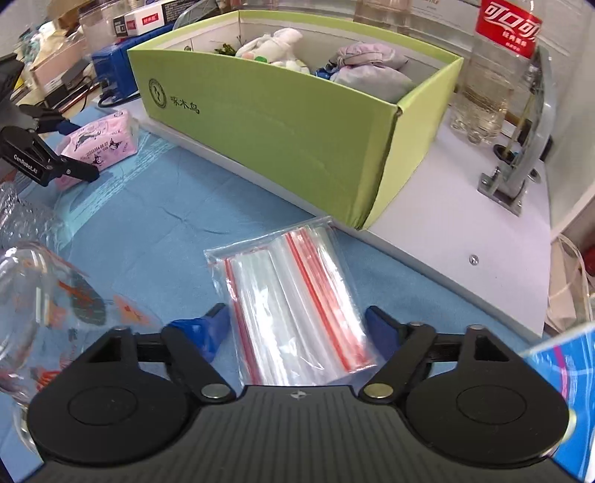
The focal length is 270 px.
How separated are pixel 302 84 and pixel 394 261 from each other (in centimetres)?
12.2

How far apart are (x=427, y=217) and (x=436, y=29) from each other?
23.5 centimetres

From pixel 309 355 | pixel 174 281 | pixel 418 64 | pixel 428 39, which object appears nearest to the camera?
pixel 309 355

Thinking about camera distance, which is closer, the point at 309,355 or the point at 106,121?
the point at 309,355

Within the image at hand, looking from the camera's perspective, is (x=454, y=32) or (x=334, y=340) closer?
(x=334, y=340)

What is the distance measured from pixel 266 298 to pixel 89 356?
4.43 inches

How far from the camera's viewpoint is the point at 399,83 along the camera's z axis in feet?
0.53

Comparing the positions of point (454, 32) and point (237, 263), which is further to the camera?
point (454, 32)

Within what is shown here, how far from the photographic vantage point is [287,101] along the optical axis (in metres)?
0.13

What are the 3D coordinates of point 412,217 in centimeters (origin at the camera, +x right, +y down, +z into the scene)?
(8.0, -1.8, 18.4)

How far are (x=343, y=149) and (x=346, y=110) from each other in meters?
0.02

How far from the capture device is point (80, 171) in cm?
21.1

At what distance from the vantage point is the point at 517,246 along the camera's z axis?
171 mm

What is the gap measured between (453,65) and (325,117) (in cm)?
12.5

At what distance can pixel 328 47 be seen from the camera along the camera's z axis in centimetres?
23.7

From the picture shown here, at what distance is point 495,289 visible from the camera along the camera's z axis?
154mm

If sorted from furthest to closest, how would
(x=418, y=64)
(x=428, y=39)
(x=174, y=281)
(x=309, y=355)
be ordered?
1. (x=428, y=39)
2. (x=418, y=64)
3. (x=174, y=281)
4. (x=309, y=355)

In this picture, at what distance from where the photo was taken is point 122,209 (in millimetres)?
209

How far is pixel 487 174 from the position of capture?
0.21m

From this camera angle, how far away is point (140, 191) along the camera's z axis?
21.9 cm

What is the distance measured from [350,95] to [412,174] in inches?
4.89

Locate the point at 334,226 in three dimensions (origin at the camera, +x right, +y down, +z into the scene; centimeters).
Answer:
(2.4, -1.2, 19.0)

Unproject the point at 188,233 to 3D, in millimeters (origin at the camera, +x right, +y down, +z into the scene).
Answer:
(-81, -7, 194)
